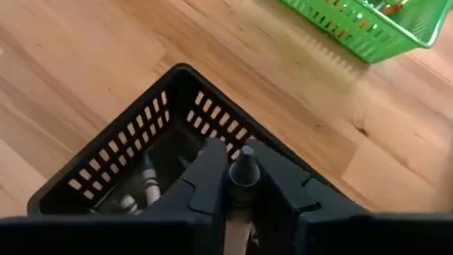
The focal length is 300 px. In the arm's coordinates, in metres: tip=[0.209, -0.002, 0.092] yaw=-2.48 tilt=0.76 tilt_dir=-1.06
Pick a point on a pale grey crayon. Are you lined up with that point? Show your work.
Pale grey crayon: pixel (240, 164)
Where the gripper would land if lowered vertically: (204, 187)
Gap right in the image ≈ -0.007 m (measured parallel to the ground, though from here the point appears right of the landing spot)
Gap up in the image ≈ -0.010 m (measured parallel to the ground, though from here the point appears above the landing spot)
Image right, in the arm's axes = (cos(yaw), sin(yaw)) = (cos(-2.48), sin(-2.48)) = (-0.789, -0.614)
Image up, in the arm's axes = (-sin(yaw), cos(yaw)) = (0.614, -0.789)
Move = gap right · image right + gap up · image up = -0.007 · (-0.789, -0.614) + (-0.010) · (0.614, -0.789) = (-0.001, 0.012) m
New position = tip + move = (0.209, -0.002) + (-0.001, 0.012) = (0.208, 0.010) m
Distance to move = √((-0.001)² + 0.012²) = 0.012 m
Lined up (within 0.02 m)? 0.012 < 0.02, so yes
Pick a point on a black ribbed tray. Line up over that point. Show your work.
Black ribbed tray: pixel (109, 164)
Where the gripper would land if lowered vertically: (204, 187)
Gap right in the image ≈ -0.059 m
Gap up in the image ≈ 0.007 m
Image right, in the arm's axes = (cos(yaw), sin(yaw)) = (cos(-2.48), sin(-2.48)) = (-0.789, -0.614)
Image up, in the arm's axes = (-sin(yaw), cos(yaw)) = (0.614, -0.789)
Move = gap right · image right + gap up · image up = -0.059 · (-0.789, -0.614) + 0.007 · (0.614, -0.789) = (0.051, 0.031) m
New position = tip + move = (0.209, -0.002) + (0.051, 0.031) = (0.260, 0.029) m
Distance to move = √(0.051² + 0.031²) = 0.060 m
Lined up already (within 0.02 m)? 0.060 ≥ 0.02, so no
